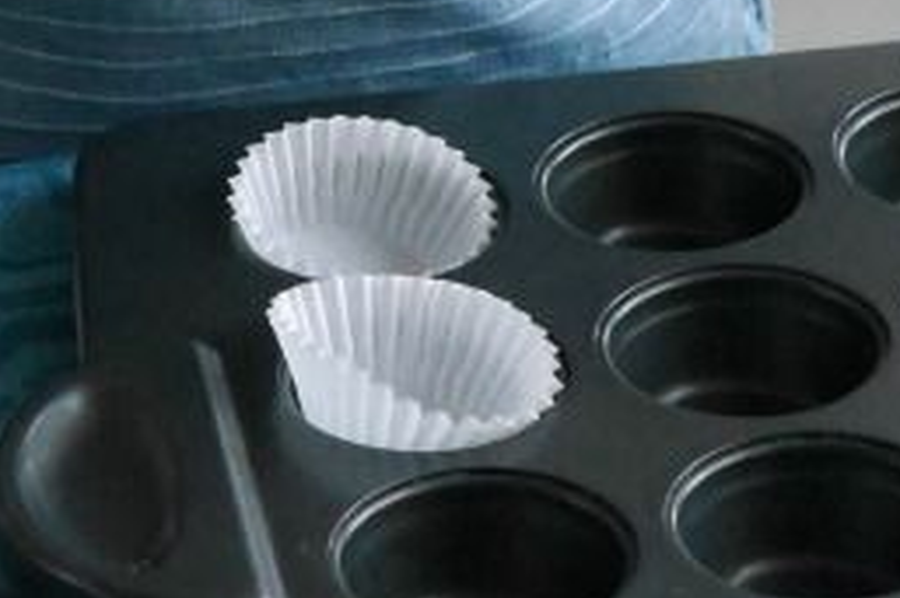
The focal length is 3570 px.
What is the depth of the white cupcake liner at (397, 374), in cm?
59.6
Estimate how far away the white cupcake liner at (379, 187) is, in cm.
64.5
